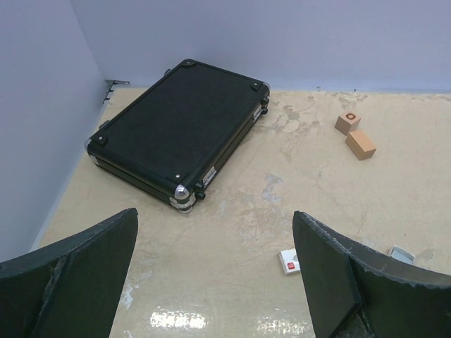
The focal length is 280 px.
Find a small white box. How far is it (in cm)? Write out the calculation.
Pixel: (289, 257)
Edge pixels: (286, 250), (292, 272)
Apparent span = √((292 - 286)² + (272 - 250)²) = 23 px
Real span ≈ 2.9 cm
Distance = focal length · real span / apparent span = 280 · 2.9 / 23 = 35.3 cm
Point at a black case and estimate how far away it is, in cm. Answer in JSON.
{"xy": [168, 144], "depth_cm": 43.6}
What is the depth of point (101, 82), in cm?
64.4
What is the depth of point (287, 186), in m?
0.457
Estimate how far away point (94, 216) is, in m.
0.430
